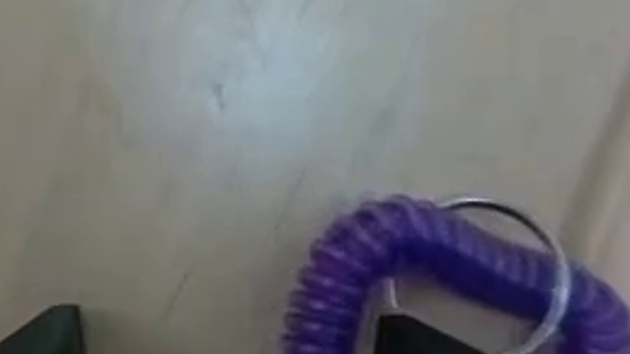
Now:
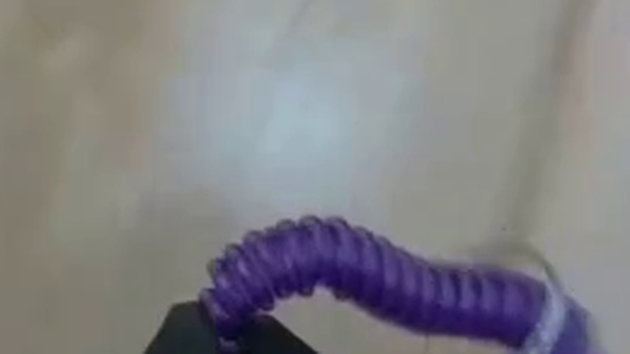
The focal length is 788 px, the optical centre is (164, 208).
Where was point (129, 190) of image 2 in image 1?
[92, 1]
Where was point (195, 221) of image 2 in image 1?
[186, 57]
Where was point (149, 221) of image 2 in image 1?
[118, 51]
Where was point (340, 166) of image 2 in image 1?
out of view
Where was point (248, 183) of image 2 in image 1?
[267, 6]
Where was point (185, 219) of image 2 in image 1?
[172, 52]
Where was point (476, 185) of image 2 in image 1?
[581, 39]
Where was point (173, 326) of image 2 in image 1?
on the gripper
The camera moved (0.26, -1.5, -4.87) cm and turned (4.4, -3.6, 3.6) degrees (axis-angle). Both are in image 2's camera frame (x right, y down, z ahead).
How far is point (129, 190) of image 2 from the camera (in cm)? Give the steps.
Match in image 1: (92, 1)
Lens distortion: small
Corrected for the turn = (92, 1) rotated by (-4.4, 3.6, -3.6) degrees = (132, 68)
Disparity in y = 68 - 190 = -122 px
Pixels from centre = 68 - 208 = -140 px
Depth = (focal length · move down - pixels from centre · move ahead) / disparity = (788 · (-1.5) - (-140) · (-4.87)) / (-122) = (-1182 - 681.8) / (-122) = -1863.8 / (-122) = 15.3 cm
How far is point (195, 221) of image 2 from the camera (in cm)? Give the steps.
Match in image 1: (186, 57)
Lens distortion: small
Corrected for the turn = (186, 57) rotated by (-4.4, 3.6, -3.6) degrees = (228, 116)
Disparity in y = 116 - 221 = -105 px
Pixels from centre = 116 - 208 = -92 px
Depth = (focal length · move down - pixels from centre · move ahead) / disparity = (788 · (-1.5) - (-92) · (-4.87)) / (-105) = (-1182 - 448.04) / (-105) = -1630.04 / (-105) = 15.5 cm
